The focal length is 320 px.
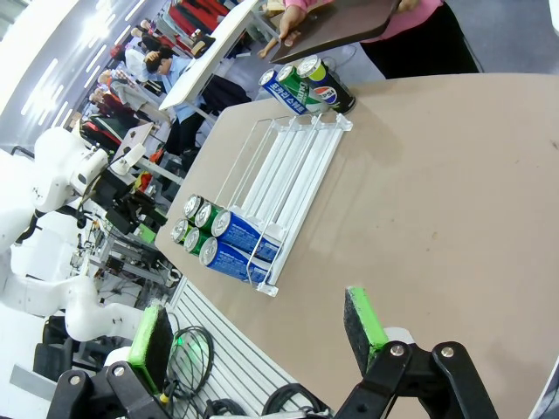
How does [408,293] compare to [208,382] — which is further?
[208,382]

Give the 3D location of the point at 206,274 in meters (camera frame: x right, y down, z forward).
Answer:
(-0.185, 0.143, 0.776)

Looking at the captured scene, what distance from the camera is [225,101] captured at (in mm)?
2841

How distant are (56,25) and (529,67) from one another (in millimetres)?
5427

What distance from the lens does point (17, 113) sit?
334.8 centimetres

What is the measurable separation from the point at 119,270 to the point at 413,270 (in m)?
2.762

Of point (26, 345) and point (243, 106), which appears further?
point (26, 345)

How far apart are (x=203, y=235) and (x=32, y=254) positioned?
2.412 m

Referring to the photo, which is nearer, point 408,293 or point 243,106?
point 408,293

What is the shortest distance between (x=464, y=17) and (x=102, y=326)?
262.1 centimetres

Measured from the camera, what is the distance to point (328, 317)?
0.477 meters

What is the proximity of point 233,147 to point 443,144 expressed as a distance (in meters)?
0.665

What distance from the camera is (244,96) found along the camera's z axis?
9.570 ft

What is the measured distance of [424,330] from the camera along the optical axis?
36.2 cm

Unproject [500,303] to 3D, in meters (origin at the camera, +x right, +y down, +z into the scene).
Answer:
(0.263, 0.103, 0.306)

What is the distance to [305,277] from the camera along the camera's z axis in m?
0.548

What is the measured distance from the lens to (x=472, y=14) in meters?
1.570

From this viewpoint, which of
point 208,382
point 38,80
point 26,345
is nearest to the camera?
point 208,382

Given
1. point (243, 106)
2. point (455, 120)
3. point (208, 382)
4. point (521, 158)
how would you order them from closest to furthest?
point (521, 158) → point (455, 120) → point (208, 382) → point (243, 106)

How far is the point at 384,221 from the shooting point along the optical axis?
0.479 metres

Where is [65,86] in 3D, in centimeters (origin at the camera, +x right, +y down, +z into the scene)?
(-323.9, -196.8, 371.2)

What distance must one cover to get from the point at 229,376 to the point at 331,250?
50.0 centimetres

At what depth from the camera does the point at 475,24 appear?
5.007ft
